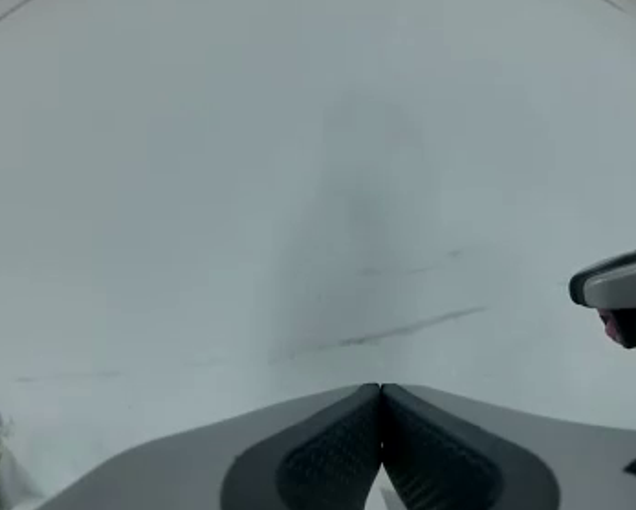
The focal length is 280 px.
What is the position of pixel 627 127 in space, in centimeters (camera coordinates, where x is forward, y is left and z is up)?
(47.6, -93.9, 41.3)

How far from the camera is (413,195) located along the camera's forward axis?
47.2 centimetres

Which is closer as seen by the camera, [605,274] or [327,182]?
[605,274]

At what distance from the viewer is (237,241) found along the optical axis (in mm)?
471

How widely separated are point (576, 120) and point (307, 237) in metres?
0.753

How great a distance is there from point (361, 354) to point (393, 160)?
0.354 metres

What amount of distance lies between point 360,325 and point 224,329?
229 mm

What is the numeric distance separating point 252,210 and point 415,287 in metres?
0.312

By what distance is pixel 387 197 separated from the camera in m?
0.472

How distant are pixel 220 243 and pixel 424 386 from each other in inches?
17.32

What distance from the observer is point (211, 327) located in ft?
1.528

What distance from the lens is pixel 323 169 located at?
475 millimetres

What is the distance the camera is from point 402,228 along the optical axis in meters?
0.469

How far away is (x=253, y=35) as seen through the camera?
48.7 cm

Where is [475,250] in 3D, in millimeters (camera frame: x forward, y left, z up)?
(466, -296, 8)

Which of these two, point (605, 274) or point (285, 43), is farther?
point (285, 43)

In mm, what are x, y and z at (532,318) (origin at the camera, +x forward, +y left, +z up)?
(459, -439, -139)

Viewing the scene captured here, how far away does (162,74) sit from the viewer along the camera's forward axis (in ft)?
1.594

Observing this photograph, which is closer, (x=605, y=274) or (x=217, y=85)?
(x=605, y=274)

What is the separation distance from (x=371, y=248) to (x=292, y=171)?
19.1 cm

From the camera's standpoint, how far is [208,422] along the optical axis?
458 mm
